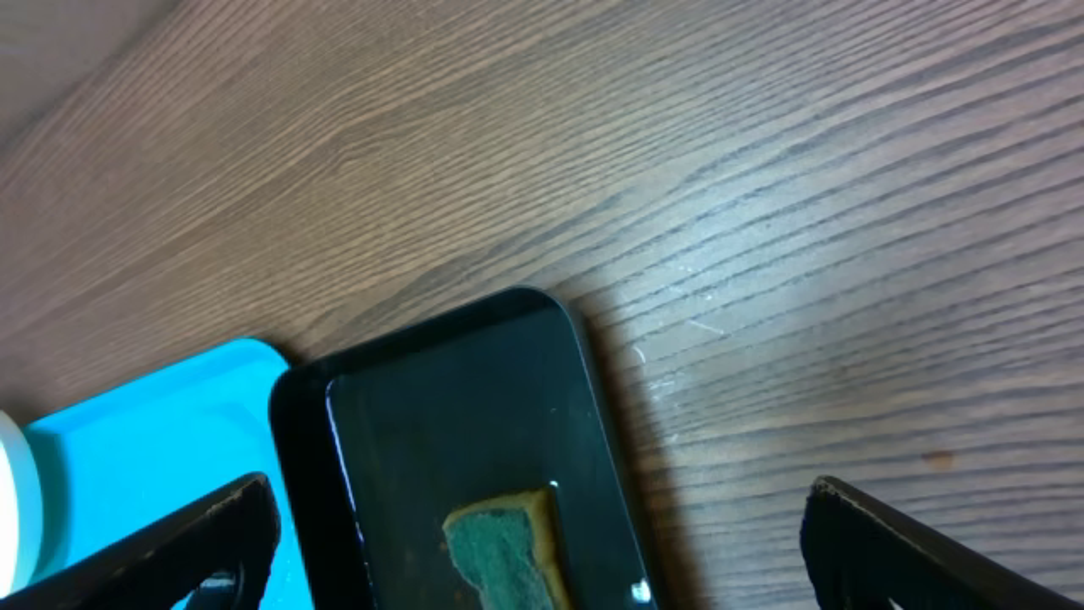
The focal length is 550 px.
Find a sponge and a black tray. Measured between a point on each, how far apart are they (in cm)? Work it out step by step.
Sponge: at (502, 527), depth ≈ 25.5 cm
Black tray: at (446, 415), depth ≈ 30.1 cm
Gap across the image ≈ 5.4 cm
Depth gap = 30.1 - 25.5 = 4.6 cm
Total distance = √(gap across the image² + depth gap²) = √(5.4² + 4.6²) = 7.1 cm
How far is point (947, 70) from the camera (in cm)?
21.5
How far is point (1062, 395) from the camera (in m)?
0.201
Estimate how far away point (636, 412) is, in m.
0.263
